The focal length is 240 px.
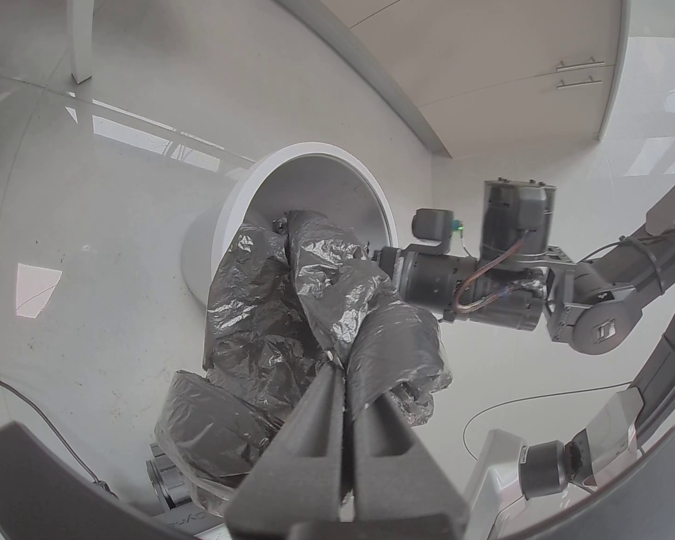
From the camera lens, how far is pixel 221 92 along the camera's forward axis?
1.103 feet

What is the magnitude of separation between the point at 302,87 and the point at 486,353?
42.51 inches

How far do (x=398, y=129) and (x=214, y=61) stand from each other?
0.712 m

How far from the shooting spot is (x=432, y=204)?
3.457 feet

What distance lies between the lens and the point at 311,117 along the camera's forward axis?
0.498 meters

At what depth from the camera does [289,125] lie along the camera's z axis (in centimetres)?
45.5

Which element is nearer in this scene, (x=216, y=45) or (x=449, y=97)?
(x=216, y=45)

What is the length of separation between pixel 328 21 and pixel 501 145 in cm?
82.0

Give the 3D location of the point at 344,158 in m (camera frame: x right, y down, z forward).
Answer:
(0.007, -0.115, 0.233)

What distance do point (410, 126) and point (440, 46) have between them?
0.459m

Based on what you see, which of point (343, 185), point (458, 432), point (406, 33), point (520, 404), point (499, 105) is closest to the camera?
point (343, 185)

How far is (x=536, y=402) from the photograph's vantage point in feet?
2.258

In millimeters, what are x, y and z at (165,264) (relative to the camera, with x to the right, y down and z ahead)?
(-253, -2, 311)

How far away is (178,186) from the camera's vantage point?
313 millimetres

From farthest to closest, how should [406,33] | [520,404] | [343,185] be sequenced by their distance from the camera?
[520,404] > [406,33] > [343,185]

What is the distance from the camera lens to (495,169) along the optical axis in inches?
33.46

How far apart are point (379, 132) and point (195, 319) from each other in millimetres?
744

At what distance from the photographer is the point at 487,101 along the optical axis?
0.574 metres

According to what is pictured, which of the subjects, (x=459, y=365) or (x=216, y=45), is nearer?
(x=216, y=45)

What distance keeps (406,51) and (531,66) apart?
1.169 feet

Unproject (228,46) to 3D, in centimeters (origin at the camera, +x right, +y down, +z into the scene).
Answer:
(-21.8, -42.5, 32.1)

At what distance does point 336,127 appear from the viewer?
22.16 inches

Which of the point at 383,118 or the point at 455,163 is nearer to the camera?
the point at 383,118
